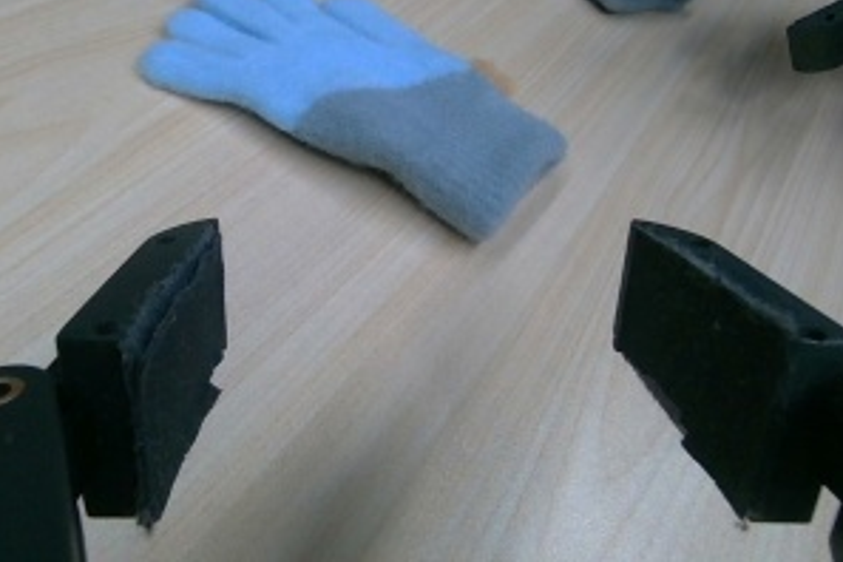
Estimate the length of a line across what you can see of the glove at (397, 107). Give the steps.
True size ~ 13.1 cm
Opposite edges: (190, 8), (541, 177)
Size in pixels = sqrt((541 - 190)**2 + (177 - 8)**2) = 390 px
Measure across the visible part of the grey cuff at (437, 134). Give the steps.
True size ~ 5.8 cm
Opposite edges: (362, 91), (529, 188)
Size in pixels = sqrt((529 - 362)**2 + (188 - 91)**2) = 193 px
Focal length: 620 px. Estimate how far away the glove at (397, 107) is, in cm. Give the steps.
Depth = focal length * true size / size in pixels = 620 * 13.1 / 390 = 20.8 cm
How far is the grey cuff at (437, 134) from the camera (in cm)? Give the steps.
Depth = focal length * true size / size in pixels = 620 * 5.8 / 193 = 18.6 cm
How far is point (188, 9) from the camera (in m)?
0.214
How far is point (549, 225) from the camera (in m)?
0.192
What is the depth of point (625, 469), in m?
0.146
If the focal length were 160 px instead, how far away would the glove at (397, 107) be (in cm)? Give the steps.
Depth = focal length * true size / size in pixels = 160 * 13.1 / 390 = 5.4 cm
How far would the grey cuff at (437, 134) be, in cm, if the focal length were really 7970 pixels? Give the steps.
Depth = focal length * true size / size in pixels = 7970 * 5.8 / 193 = 239.5 cm
